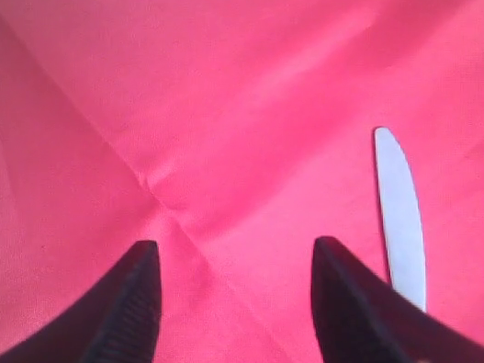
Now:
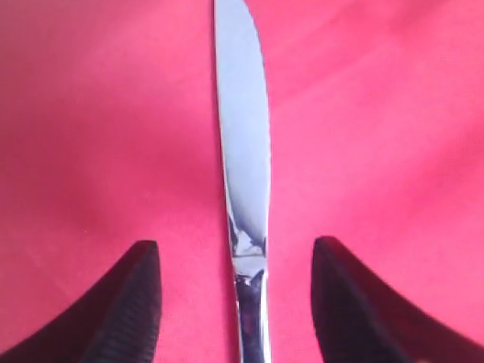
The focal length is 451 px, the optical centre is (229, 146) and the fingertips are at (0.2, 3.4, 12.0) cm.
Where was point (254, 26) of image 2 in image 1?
[406, 160]
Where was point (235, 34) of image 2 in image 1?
[392, 166]
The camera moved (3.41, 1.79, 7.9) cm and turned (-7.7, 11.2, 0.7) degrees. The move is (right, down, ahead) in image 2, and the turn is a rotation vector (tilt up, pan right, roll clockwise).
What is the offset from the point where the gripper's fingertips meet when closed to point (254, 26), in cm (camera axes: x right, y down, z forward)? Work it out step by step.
Match in image 1: (406, 160)
Lens distortion: small
With the camera's turn undone = (406, 160) rotated by (7.7, -11.2, -0.7) degrees = (311, 98)
Shift in y = 98 − 26 = 72 px
Pixels from centre = 98 − 146 = -48 px
Depth = (focal length × move down − pixels from centre × move ahead) ÷ shift = (451 × 1.79 − (-48) × 7.9) ÷ 72 = (807.29 − (-379.2)) ÷ 72 = 1186.49 ÷ 72 = 16.5 cm
Right of the camera = (x − centre x) × depth ÷ focal length = (254 − 229) × 16.5 ÷ 451 = 0.9 cm
Down from the camera = (y − centre y) × depth ÷ focal length = (26 − 146) × 16.5 ÷ 451 = -4.4 cm
Offset = (right, down, depth) − fingertips = (0.9, -4.4, 16.5) − (0.2, 3.4, 12.0) = (0.7, -7.8, 4.5) cm
Between the fingers? no
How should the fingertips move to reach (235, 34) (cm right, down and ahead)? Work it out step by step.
Match in image 1: (392, 166)
Lens distortion: small
With the camera's turn undone = (392, 166) rotated by (7.7, -11.2, -0.7) degrees = (298, 104)
Shift in y = 104 − 34 = 70 px
Pixels from centre = 104 − 146 = -42 px
Depth = (focal length × move down − pixels from centre × move ahead) ÷ shift = (451 × 1.79 − (-42) × 7.9) ÷ 70 = (807.29 − (-331.8)) ÷ 70 = 1139.09 ÷ 70 = 16.3 cm
Right of the camera = (x − centre x) × depth ÷ focal length = (235 − 229) × 16.3 ÷ 451 = 0.2 cm
Down from the camera = (y − centre y) × depth ÷ focal length = (34 − 146) × 16.3 ÷ 451 = -4.0 cm
Offset = (right, down, depth) − fingertips = (0.2, -4.0, 16.3) − (0.2, 3.4, 12.0) = (0.0, -7.4, 4.3) cm
Between the fingers? no
